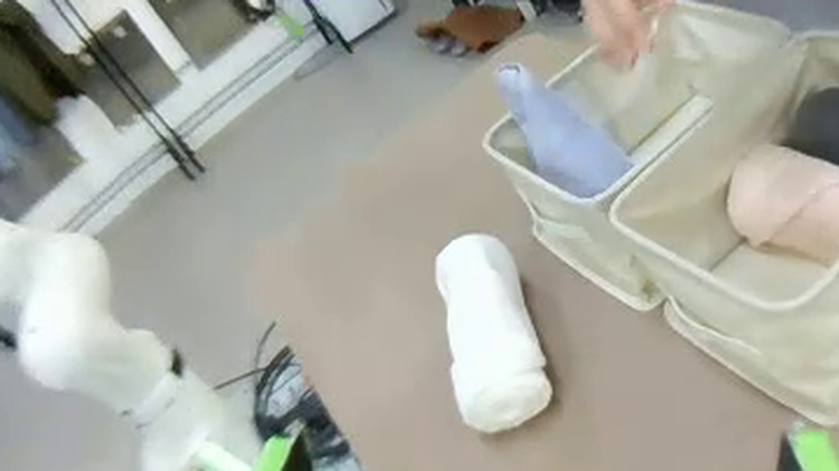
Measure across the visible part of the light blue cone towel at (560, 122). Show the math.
Real span ≈ 7.2 cm
Endpoints: (529, 152), (580, 104)
Span in the image = √((580 - 529)² + (152 - 104)²) = 70 px
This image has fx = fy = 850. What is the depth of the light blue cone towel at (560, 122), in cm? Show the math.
Distance from the camera = focal length · real span / span in the image = 850 · 7.2 / 70 = 87.4 cm
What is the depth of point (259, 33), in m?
4.300
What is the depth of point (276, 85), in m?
4.412
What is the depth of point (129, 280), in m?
3.554
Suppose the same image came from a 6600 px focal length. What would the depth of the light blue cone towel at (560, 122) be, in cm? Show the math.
Distance from the camera = focal length · real span / span in the image = 6600 · 7.2 / 70 = 678.9 cm
